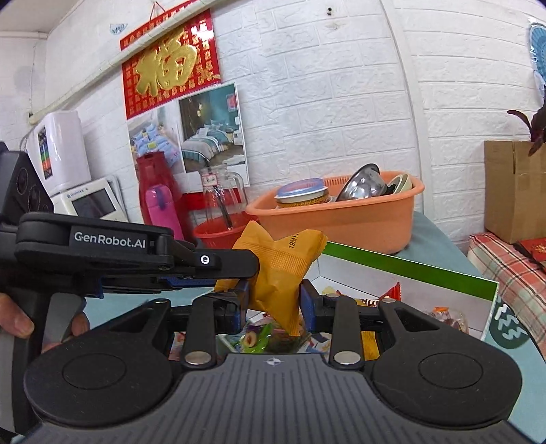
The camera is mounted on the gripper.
Depth estimate for the point at (246, 110), please. Use a full sentence. -> The camera sees the point at (246, 110) at a depth of 62.0 cm.
In this image, which is closer: the point at (339, 113) or the point at (166, 320)? Use a full sentence. -> Of the two, the point at (339, 113) and the point at (166, 320), the one nearest the camera is the point at (166, 320).
From the camera, how far is the point at (258, 135)? Use a full sentence. -> Looking through the camera, the point at (258, 135) is about 63.6 cm away.
what is distance of the point at (461, 164) to the camera
Use a full sentence. -> Seen from the camera, the point at (461, 164) lies at a depth of 53.2 cm.
What depth would a depth sensor at the camera report for the point at (444, 161)? Use a full sentence. -> From the viewpoint of this photo, the point at (444, 161) is 54.4 cm away.
How far away from the viewer does the point at (380, 99) sit? Use a full sentence. -> The distance between the lens and the point at (380, 99) is 53.8 cm.
Length of the straight line joining the point at (444, 161) and the point at (461, 164)? Use a full sentence. -> The point at (444, 161) and the point at (461, 164) sit about 5.5 cm from each other.
